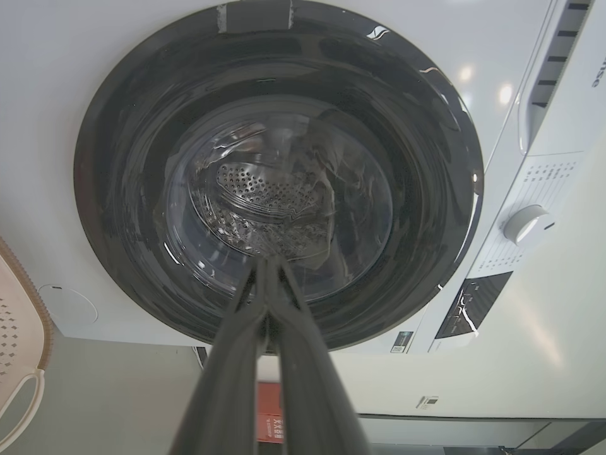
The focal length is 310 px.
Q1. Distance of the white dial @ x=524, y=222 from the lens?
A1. The photo places the white dial @ x=524, y=222 at a depth of 419 mm.

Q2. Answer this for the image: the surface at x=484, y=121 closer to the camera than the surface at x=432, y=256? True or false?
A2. true

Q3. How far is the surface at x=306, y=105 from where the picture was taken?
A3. In camera coordinates, the surface at x=306, y=105 has a depth of 323 mm.

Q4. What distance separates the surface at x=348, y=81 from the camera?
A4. The surface at x=348, y=81 lies at roughly 296 mm from the camera.

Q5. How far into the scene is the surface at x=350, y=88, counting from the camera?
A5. From the viewpoint of this photo, the surface at x=350, y=88 is 302 mm away.

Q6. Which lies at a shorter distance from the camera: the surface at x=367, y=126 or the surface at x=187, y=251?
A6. In the comparison between the surface at x=367, y=126 and the surface at x=187, y=251, the closer to the camera is the surface at x=367, y=126.

